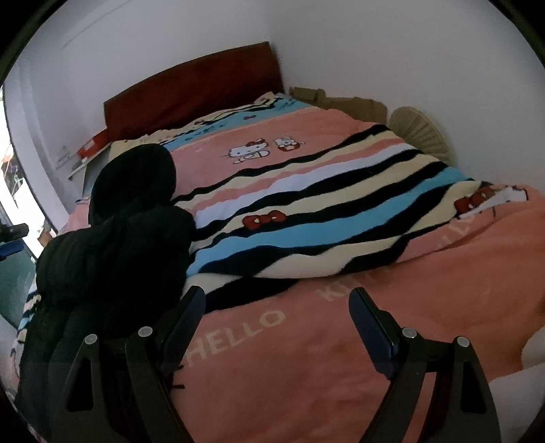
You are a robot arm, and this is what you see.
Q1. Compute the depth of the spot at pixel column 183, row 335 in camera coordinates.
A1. About 3.1 inches.

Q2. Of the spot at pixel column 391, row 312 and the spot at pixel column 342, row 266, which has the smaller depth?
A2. The spot at pixel column 391, row 312.

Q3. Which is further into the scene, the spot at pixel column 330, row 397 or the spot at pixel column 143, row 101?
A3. The spot at pixel column 143, row 101.

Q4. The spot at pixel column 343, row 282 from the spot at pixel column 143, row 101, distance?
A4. About 69.5 inches.

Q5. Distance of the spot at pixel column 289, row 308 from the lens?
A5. About 8.0 inches.

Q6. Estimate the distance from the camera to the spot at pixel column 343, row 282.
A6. About 8.6 inches.

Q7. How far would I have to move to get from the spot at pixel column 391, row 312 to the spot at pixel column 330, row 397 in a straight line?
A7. About 3.7 inches.

